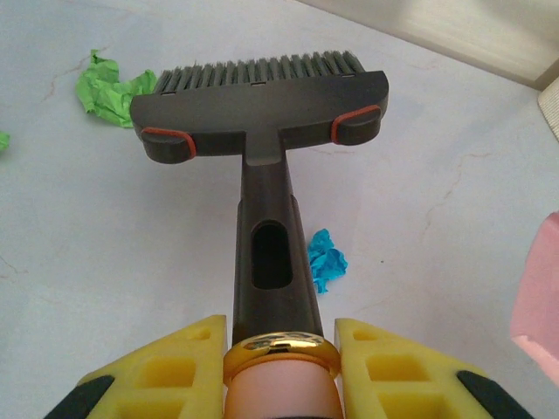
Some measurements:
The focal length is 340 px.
<question>Roughly how much farther back than the point at (x=196, y=349) is the dark brush at pixel (x=262, y=109)?
A. 10.0 cm
B. 5.7 cm
C. 17.5 cm</question>
<answer>A. 10.0 cm</answer>
<question>Roughly how much farther back than the point at (x=74, y=398) is the point at (x=206, y=108)?
A. 18.9 cm
B. 7.2 cm
C. 11.6 cm</question>
<answer>C. 11.6 cm</answer>
<question>Roughly how much farther back than the point at (x=9, y=274) is the cyan paper scrap at pixel (x=326, y=259)?
A. 6.5 cm
B. 3.3 cm</question>
<answer>A. 6.5 cm</answer>
<question>Roughly how much farther back than the point at (x=379, y=124) is the point at (x=186, y=206)?
A. 9.7 cm
B. 4.4 cm
C. 2.0 cm
D. 0.9 cm</question>
<answer>A. 9.7 cm</answer>
<question>What's the distance to the point at (x=486, y=291) from the camera position?
A. 15.1 cm
B. 6.9 cm
C. 33.0 cm</question>
<answer>C. 33.0 cm</answer>
<question>Please give distance of the dark brush at pixel (x=262, y=109) from the cyan paper scrap at pixel (x=326, y=259).
A. 9.2 cm
B. 14.1 cm</question>
<answer>B. 14.1 cm</answer>
<question>What is the true 3D distance from the point at (x=206, y=108) to the point at (x=486, y=291)?
A. 21.1 cm
B. 45.9 cm
C. 14.3 cm
D. 31.2 cm</question>
<answer>D. 31.2 cm</answer>
